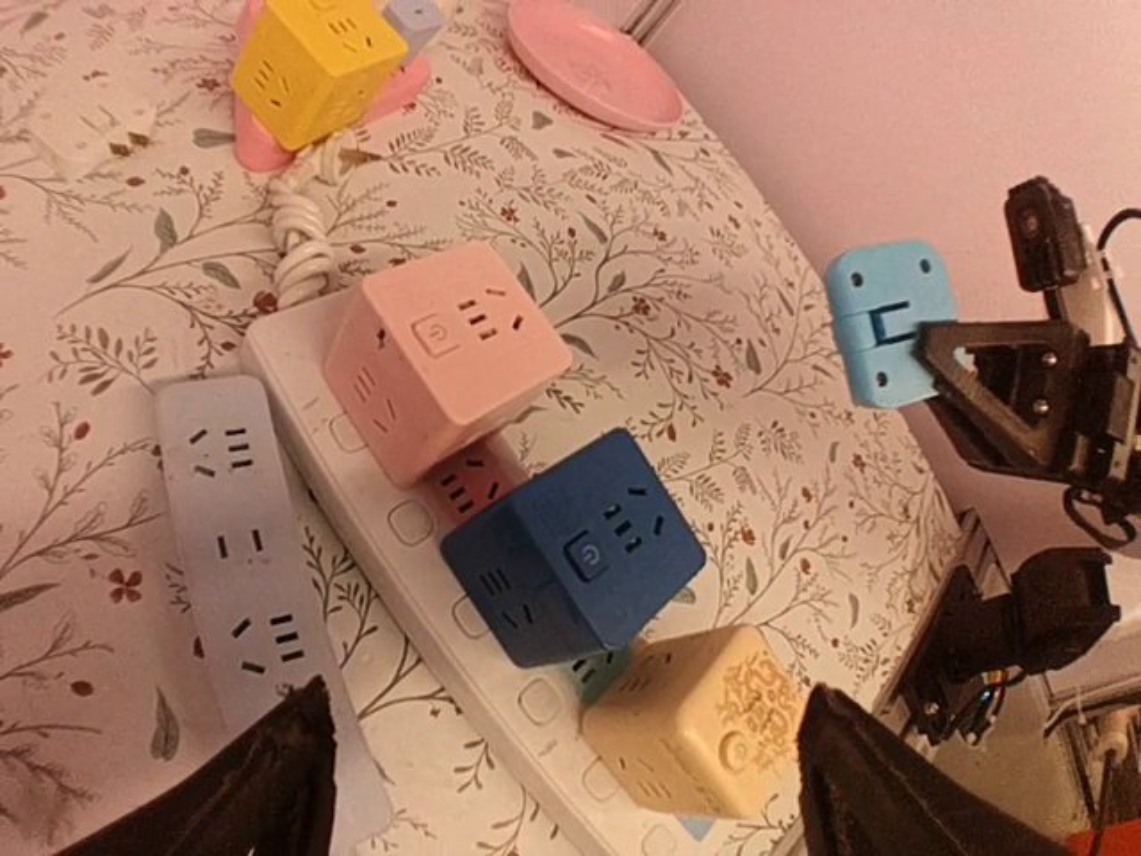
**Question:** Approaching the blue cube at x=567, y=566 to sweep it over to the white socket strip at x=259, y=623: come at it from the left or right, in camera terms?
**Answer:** Right

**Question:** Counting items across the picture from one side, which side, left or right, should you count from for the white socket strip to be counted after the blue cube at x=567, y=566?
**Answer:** Right

